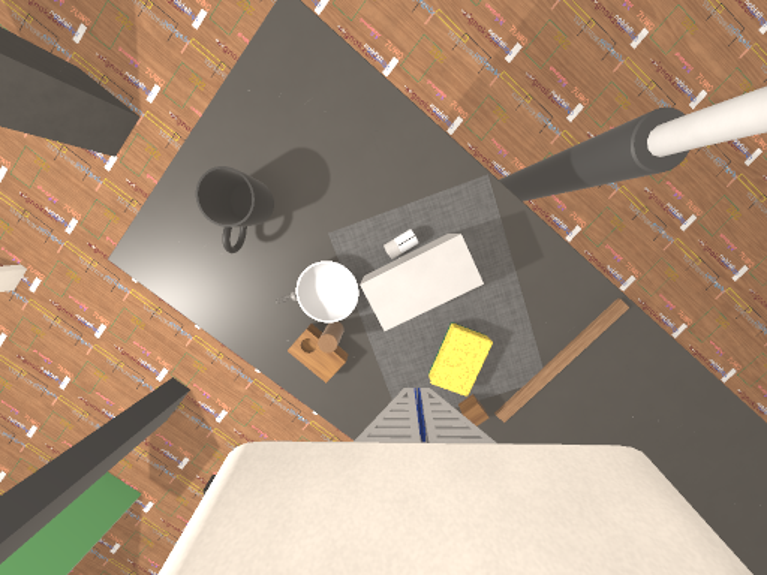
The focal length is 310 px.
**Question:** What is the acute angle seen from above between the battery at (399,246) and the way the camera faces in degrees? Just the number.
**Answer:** 55

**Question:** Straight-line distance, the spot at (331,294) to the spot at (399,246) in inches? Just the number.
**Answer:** 5.4

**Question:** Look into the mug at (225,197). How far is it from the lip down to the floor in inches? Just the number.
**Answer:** 3.2

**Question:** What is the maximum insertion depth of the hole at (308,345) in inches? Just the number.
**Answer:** 0.5

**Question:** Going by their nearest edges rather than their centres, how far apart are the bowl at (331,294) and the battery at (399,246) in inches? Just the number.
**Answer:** 2.5

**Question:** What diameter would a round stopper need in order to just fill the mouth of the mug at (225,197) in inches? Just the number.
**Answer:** 2.8

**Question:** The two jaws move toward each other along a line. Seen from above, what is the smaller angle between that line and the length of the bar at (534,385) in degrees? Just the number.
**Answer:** 47

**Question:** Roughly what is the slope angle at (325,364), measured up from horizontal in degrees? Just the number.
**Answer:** 0

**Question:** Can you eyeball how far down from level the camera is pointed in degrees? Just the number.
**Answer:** 79

